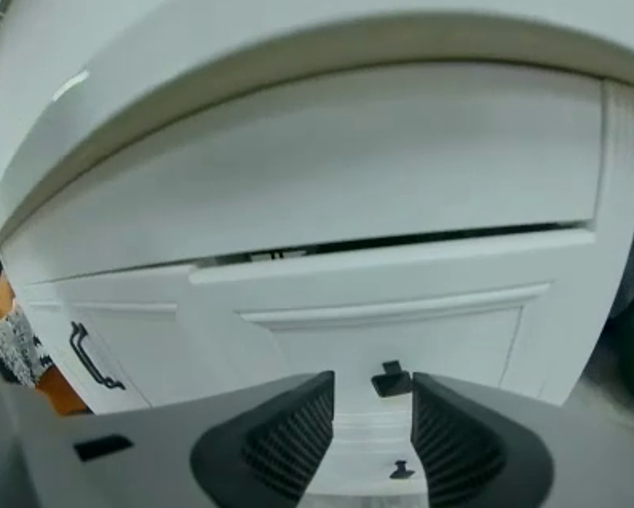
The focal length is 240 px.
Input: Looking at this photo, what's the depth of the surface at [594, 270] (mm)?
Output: I'd say 101 millimetres.
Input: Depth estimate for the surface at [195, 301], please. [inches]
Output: 7.6 inches.
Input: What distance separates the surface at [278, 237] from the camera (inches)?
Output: Its depth is about 5.9 inches.
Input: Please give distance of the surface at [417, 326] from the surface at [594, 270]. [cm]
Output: Approximately 14.1 centimetres.
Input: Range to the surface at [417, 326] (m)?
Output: It's 0.150 metres away.
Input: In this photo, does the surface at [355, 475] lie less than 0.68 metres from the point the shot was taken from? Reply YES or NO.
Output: YES
